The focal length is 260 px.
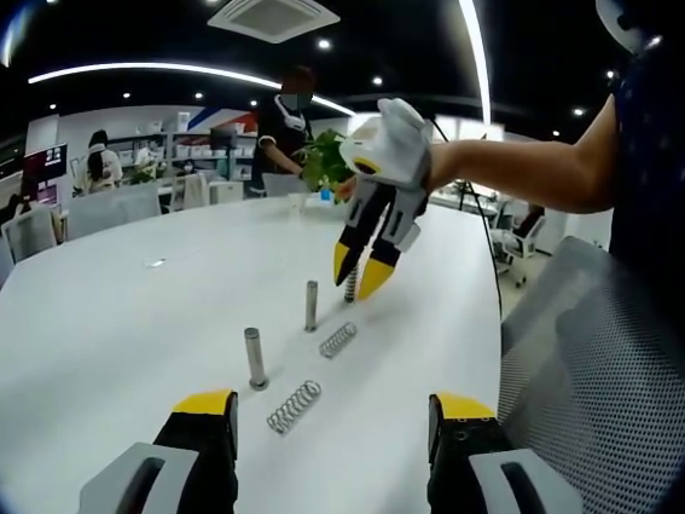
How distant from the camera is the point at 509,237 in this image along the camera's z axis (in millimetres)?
2877

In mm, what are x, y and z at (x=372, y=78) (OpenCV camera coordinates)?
(539, -3225, 3757)

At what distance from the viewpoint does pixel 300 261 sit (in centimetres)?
48.0

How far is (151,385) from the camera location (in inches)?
6.30

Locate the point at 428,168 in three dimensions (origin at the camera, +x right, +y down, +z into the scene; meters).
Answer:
(0.090, -0.094, 0.249)

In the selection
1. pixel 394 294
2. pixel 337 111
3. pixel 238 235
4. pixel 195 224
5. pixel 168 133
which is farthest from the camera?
pixel 337 111

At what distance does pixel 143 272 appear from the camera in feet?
1.21

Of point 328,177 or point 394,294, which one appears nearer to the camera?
point 394,294

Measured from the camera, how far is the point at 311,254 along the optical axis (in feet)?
1.73

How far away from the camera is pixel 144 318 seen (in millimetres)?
249

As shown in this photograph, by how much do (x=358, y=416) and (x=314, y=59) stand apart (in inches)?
182.89

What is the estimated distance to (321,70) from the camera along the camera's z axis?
3649 millimetres

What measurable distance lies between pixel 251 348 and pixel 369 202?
0.635 feet

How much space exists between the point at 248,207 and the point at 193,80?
4.41m

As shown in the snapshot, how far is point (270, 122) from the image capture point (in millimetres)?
1296

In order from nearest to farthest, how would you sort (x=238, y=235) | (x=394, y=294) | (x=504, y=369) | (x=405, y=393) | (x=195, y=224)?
(x=405, y=393) → (x=504, y=369) → (x=394, y=294) → (x=238, y=235) → (x=195, y=224)

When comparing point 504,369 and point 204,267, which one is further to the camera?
point 204,267

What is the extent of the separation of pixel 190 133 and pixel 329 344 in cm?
495.1

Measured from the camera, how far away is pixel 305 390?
19.2 cm

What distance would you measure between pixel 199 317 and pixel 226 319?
3.6cm

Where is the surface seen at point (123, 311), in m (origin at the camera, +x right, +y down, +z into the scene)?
(-0.303, 0.068, 0.252)

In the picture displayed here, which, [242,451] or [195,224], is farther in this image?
[195,224]

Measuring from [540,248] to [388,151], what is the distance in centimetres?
553.4
